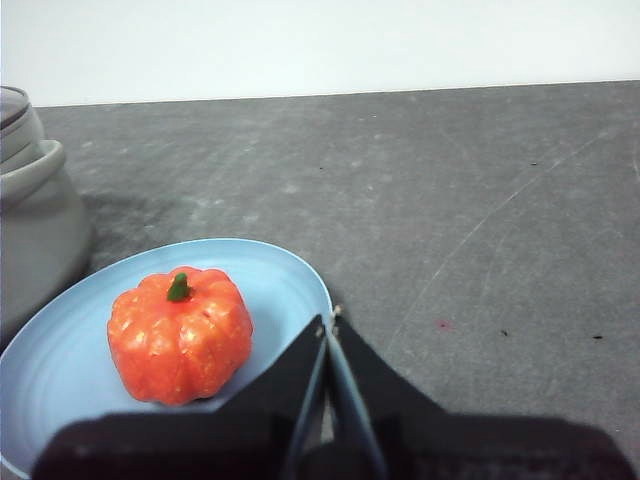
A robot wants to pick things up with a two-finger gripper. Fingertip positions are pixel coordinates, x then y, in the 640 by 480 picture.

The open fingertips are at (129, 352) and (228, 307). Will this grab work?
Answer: No

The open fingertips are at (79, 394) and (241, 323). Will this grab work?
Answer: No

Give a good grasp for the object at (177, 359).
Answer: [[97, 364], [254, 298]]

